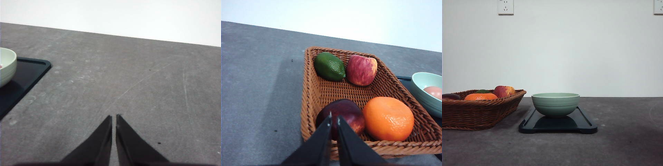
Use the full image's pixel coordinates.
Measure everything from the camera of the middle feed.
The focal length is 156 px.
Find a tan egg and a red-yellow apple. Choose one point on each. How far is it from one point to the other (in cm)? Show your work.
Tan egg: at (433, 92), depth ≈ 38.8 cm
Red-yellow apple: at (361, 69), depth ≈ 34.0 cm
Gap in the image plane ≈ 19.2 cm
Depth gap = 38.8 − 34.0 = 4.8 cm
Total distance = √(gap in the image plane² + depth gap²) = √(19.2² + 4.8²) = 19.8 cm
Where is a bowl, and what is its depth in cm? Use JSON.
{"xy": [424, 96], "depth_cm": 31.8}
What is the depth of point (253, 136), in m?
0.230
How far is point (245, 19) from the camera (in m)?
0.635
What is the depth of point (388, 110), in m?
0.228
